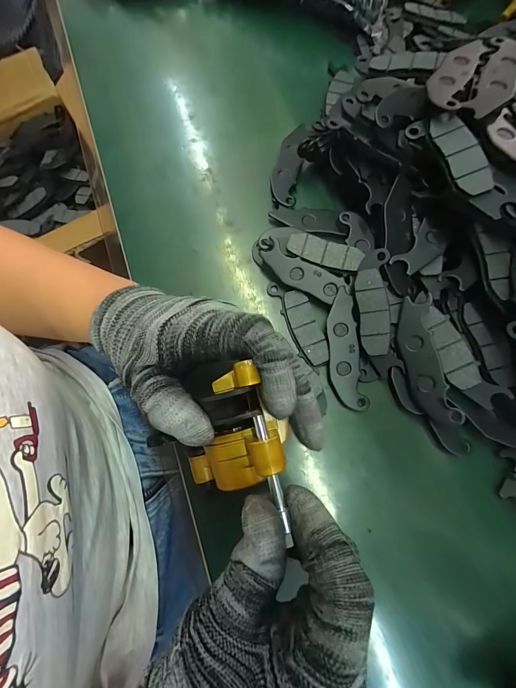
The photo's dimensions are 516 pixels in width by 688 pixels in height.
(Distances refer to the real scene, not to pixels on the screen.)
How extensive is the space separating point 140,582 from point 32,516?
141 mm

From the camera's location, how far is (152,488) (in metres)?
0.260

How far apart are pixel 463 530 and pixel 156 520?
2.317 feet

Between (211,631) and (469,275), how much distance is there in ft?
0.909

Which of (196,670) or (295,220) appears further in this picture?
(295,220)

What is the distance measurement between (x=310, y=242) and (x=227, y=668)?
0.930 feet

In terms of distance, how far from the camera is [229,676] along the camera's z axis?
0.122 m

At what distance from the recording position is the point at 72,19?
45.9 centimetres

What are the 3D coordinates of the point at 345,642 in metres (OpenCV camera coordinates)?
(0.030, 0.104, 0.111)

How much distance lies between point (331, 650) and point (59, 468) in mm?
150

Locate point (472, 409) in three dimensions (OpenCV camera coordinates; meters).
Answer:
(0.172, 0.053, 0.257)

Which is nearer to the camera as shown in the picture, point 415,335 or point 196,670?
point 196,670

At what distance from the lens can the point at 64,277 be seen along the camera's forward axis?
240 millimetres

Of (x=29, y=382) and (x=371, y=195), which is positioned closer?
(x=29, y=382)

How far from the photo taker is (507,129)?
0.229m

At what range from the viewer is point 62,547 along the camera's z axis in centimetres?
16.0

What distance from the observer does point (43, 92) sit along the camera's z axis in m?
0.530

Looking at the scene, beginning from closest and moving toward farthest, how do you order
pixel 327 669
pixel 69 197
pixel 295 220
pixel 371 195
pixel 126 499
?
pixel 327 669, pixel 126 499, pixel 371 195, pixel 295 220, pixel 69 197

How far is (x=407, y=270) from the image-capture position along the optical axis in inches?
10.42

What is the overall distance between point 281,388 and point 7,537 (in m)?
0.130

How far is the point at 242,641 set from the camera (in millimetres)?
128

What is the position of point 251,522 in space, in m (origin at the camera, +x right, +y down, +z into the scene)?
(-0.003, 0.076, 0.136)

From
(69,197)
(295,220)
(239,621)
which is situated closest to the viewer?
(239,621)
